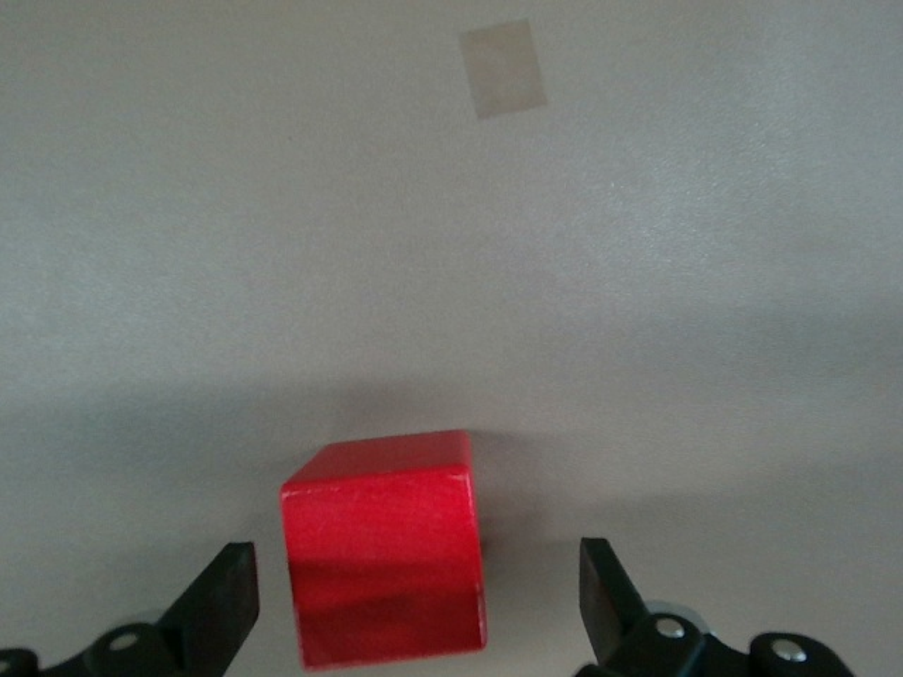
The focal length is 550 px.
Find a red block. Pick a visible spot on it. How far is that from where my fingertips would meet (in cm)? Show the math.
Where the fingertips would meet: pixel (421, 551), depth: about 16.4 cm
Red block: pixel (377, 511), depth: about 14.0 cm
Ahead = object depth - fingertip depth = 14.0 - 16.4 = -2.4 cm
Right of the fingertips: about -1.0 cm
Down from the fingertips: about -2.0 cm
Straight-line distance = sqrt(ahead^2 + right^2 + down^2) = sqrt((-2.4)^2 + (-1.0)^2 + (-2.0)^2) = 3.3 cm
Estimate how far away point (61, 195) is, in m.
0.178
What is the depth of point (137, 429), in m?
0.182
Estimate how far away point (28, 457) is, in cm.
18.2
